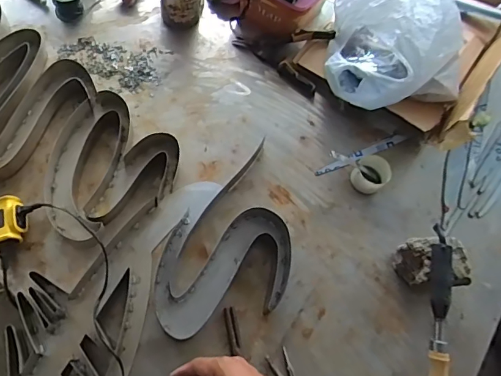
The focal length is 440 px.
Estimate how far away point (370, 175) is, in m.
0.885
